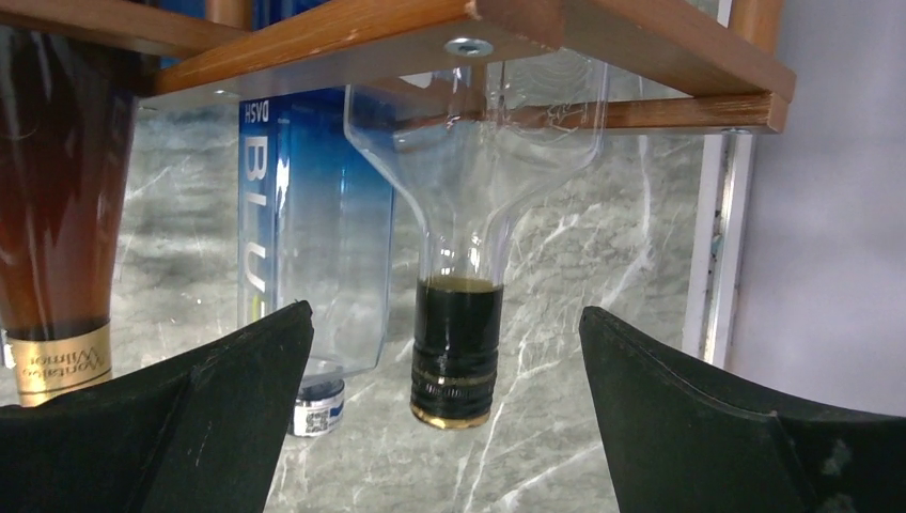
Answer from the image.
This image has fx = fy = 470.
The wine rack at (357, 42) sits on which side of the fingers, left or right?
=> Relative to the gripper, the wine rack at (357, 42) is on the left.
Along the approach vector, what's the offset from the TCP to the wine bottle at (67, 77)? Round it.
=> Along the gripper's pointing direction, the wine bottle at (67, 77) lies ahead of the fingertips by 2 inches.
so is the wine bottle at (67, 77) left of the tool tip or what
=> yes
